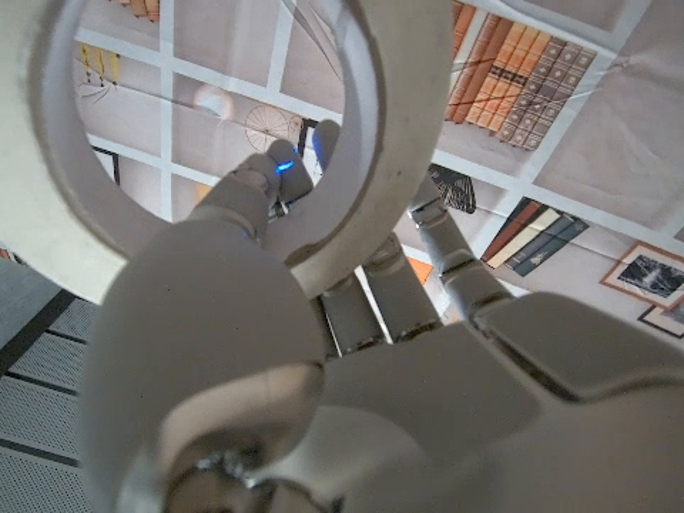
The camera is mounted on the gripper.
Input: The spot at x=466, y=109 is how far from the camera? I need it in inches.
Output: 16 inches
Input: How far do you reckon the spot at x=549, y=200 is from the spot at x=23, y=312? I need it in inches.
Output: 62 inches
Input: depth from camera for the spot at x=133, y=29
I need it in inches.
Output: 15 inches
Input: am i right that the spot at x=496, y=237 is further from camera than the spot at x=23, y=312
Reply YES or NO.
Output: NO
